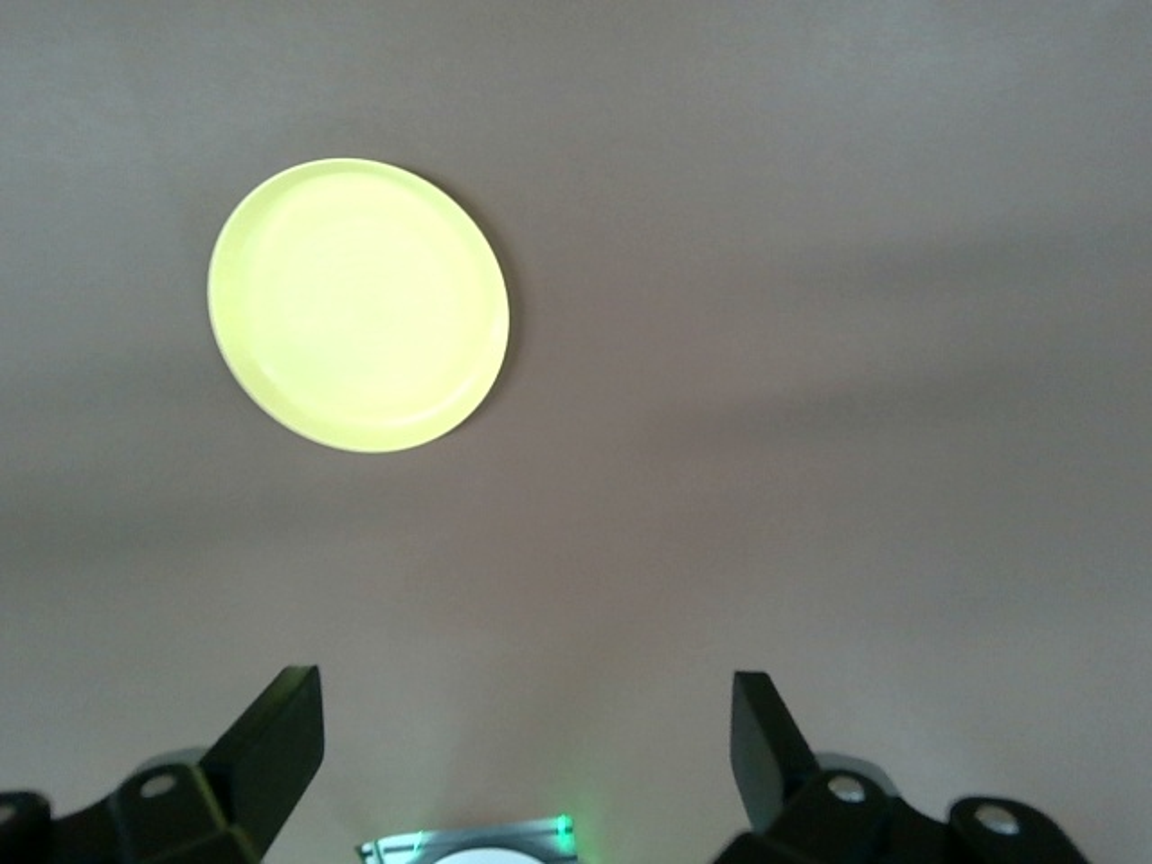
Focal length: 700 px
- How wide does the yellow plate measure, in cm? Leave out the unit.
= 18.5
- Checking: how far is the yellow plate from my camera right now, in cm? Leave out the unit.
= 44.6
